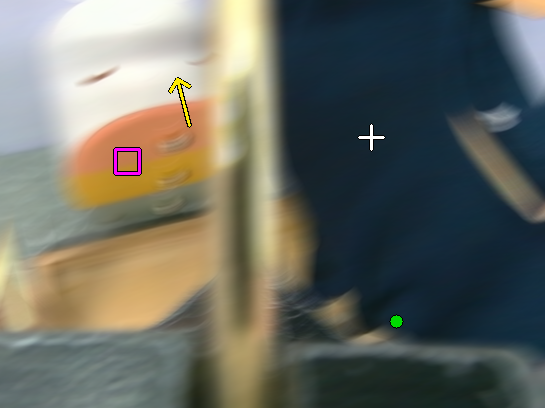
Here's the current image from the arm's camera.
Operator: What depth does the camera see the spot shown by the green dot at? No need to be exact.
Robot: 50cm, roughly.
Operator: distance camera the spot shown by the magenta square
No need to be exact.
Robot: I'd say 44cm.
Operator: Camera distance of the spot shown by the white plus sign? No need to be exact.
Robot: Looks like 38cm.
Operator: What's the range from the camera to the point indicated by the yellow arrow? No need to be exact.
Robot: I'd say 41cm.
